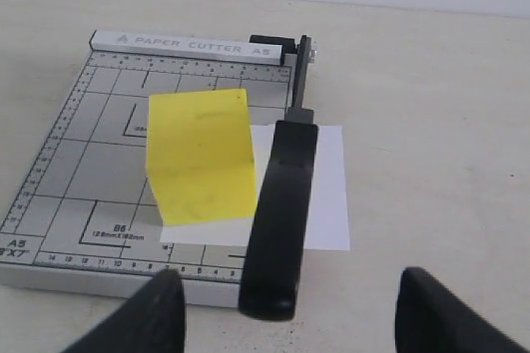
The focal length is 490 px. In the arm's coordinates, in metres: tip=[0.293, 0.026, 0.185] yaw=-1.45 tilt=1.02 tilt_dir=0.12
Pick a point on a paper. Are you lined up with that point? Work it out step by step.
Paper: pixel (201, 170)
Where the gripper would land if it went straight down: (289, 334)
Error right in the image ≈ -0.050 m
Error up in the image ≈ 0.123 m
Image right, in the arm's axes = (cos(yaw), sin(yaw)) = (cos(-1.45), sin(-1.45)) = (0.121, -0.993)
Image up, in the arm's axes = (-sin(yaw), cos(yaw)) = (0.993, 0.121)
Move = error right * image right + error up * image up = -0.050 * (0.121, -0.993) + 0.123 * (0.993, 0.121) = (0.116, 0.065) m
New position = tip + move = (0.293, 0.026) + (0.116, 0.065) = (0.409, 0.091) m
Length of the move = sqrt(0.116^2 + 0.065^2) = 0.133 m
Lined up (within 0.02 m)? 0.133 >= 0.02, so no
